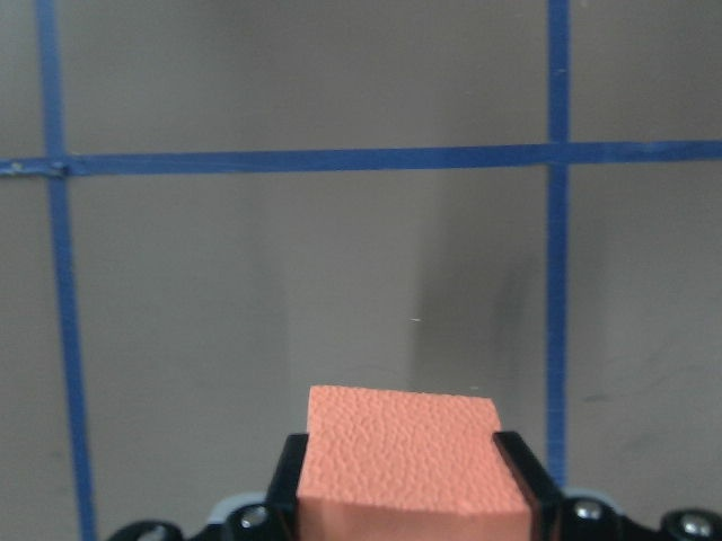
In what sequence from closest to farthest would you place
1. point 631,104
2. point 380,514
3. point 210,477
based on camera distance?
point 380,514, point 631,104, point 210,477

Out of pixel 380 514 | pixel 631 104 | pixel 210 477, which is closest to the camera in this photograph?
pixel 380 514

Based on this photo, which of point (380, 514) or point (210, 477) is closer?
point (380, 514)

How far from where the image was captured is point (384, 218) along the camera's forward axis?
0.254 meters

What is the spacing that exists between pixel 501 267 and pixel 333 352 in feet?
0.303

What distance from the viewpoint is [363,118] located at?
24.9 centimetres

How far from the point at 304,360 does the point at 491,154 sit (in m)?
0.135

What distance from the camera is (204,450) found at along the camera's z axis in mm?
270

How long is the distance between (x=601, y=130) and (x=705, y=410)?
0.482 ft

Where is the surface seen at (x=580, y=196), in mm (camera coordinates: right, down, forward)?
(104, -36, 249)

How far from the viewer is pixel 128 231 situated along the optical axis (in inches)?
10.24

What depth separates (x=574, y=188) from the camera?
0.815 feet

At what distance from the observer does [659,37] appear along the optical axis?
0.787 ft

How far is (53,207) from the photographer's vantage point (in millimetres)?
260

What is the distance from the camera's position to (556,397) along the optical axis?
259mm

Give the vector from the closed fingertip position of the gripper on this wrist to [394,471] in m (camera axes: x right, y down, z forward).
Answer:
(-0.004, -0.009, -0.032)

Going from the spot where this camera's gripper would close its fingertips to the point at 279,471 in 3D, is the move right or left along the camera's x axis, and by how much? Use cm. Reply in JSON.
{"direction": "left", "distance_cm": 3.3}

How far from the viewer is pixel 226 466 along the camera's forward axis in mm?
270

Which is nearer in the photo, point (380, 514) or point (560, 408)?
point (380, 514)

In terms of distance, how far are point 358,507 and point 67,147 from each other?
23.1cm

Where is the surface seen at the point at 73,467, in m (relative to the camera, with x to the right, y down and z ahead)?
(-0.151, 0.102, 0.274)

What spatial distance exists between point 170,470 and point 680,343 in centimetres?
26.4

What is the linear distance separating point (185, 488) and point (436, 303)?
0.162 meters

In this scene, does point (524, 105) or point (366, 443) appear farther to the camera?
point (524, 105)

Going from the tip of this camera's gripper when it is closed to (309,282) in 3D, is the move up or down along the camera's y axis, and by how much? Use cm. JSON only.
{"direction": "up", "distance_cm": 5.3}

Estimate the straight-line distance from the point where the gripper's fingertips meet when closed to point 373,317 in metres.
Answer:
0.105

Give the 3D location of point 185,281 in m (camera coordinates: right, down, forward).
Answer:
(-0.088, 0.004, 0.261)
